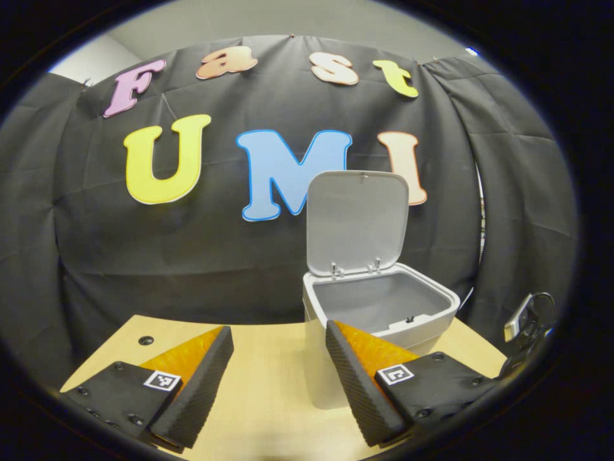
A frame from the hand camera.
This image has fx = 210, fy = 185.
Input: Is pixel (396, 228) located more distant from the camera compared to pixel (243, 315)?
Output: No
Input: how far is pixel (368, 151) from pixel (267, 146) in real life
Use a full sentence.
Output: The distance of pixel (267, 146) from pixel (368, 151) is about 50.5 cm.
Input: How far does the camera sit from pixel (253, 253)? Use a full sentence.
Output: From where the picture was taken, pixel (253, 253) is about 90.7 cm away.
Input: distance from camera to pixel (345, 305)? Use a full sentence.
Output: Pixel (345, 305) lies at roughly 56.3 cm from the camera.
Input: what is distance of pixel (267, 146) to the camera
Use a full sentence.
Output: The distance from the camera to pixel (267, 146) is 84.5 cm.
Input: Could you tell me how far apart pixel (396, 228) and pixel (243, 315) really are? Use a full sentence.
Output: The 3D distance between pixel (396, 228) and pixel (243, 315) comes to 87.3 cm.
